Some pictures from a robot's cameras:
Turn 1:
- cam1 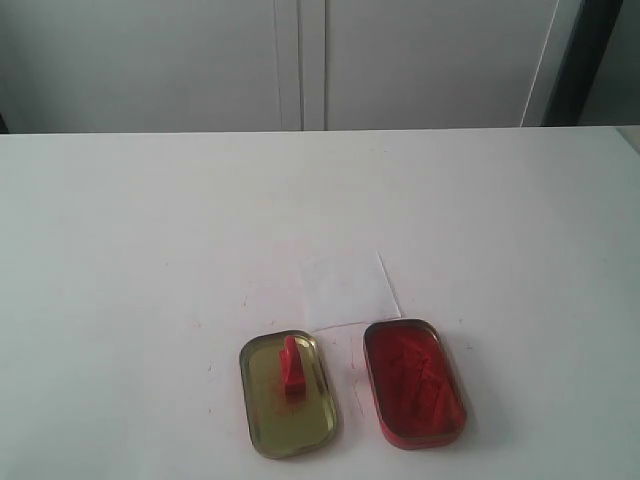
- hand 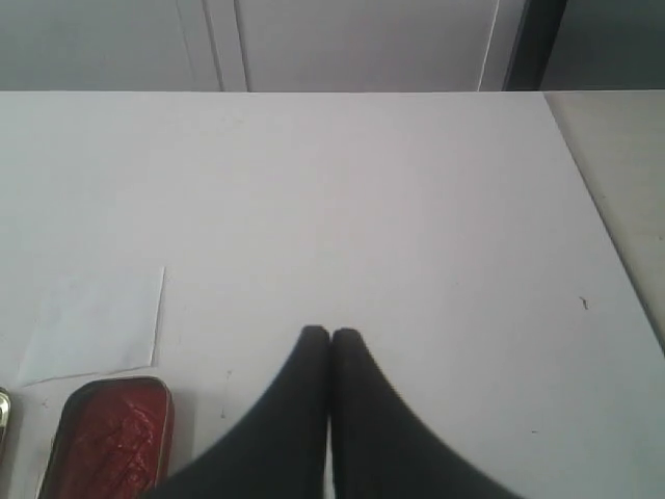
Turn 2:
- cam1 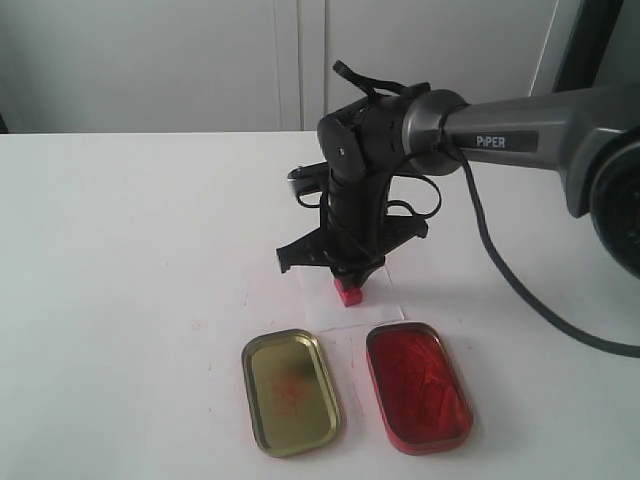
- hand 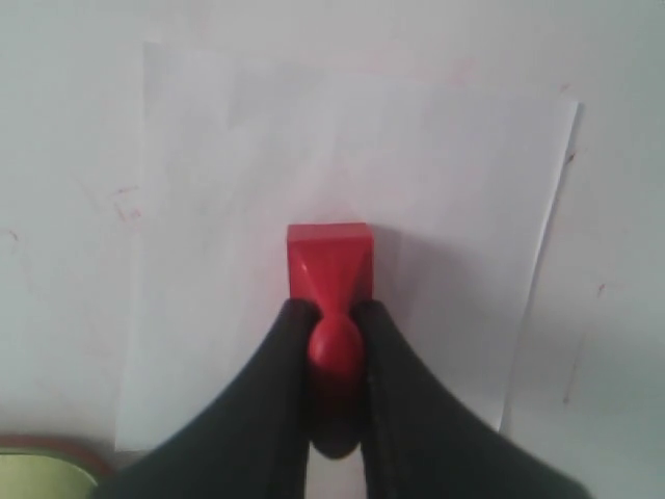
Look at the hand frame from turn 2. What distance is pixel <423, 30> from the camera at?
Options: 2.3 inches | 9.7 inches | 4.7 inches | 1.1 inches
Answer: 4.7 inches
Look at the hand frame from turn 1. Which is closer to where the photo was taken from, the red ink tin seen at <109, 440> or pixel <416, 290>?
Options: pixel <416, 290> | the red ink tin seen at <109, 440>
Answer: the red ink tin seen at <109, 440>
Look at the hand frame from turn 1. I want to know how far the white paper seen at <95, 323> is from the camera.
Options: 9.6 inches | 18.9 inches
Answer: 18.9 inches
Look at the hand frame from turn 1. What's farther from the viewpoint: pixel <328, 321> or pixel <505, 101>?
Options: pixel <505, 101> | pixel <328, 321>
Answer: pixel <505, 101>
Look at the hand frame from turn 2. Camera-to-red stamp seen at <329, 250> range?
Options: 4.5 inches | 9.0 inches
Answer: 4.5 inches
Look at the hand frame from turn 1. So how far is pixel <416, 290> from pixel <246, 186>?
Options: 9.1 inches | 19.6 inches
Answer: 9.1 inches
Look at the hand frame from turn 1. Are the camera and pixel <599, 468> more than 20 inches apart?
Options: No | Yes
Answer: No
